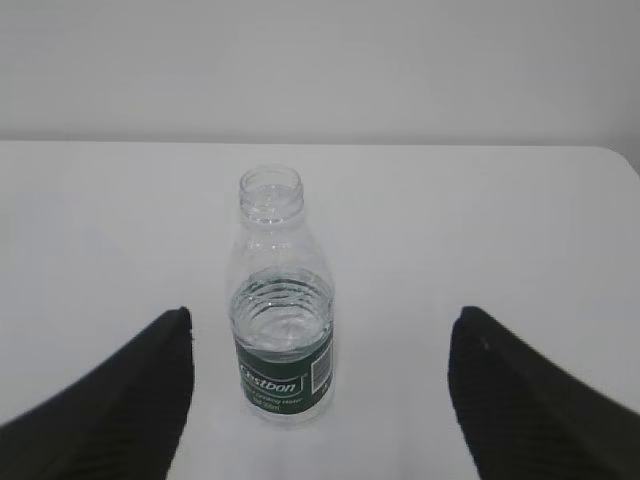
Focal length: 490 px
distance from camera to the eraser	Not in view
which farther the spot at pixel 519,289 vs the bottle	The spot at pixel 519,289
